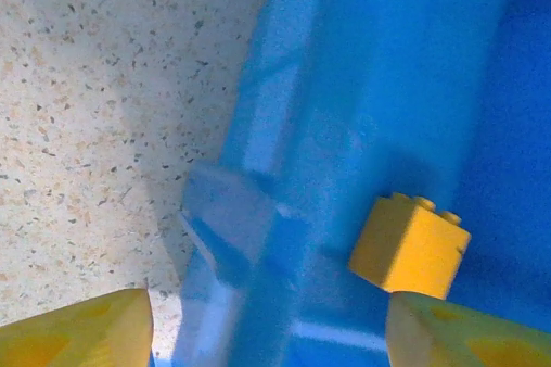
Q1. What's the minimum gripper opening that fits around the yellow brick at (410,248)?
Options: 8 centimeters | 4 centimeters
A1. 4 centimeters

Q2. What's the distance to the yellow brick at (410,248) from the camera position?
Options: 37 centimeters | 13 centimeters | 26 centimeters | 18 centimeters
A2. 18 centimeters

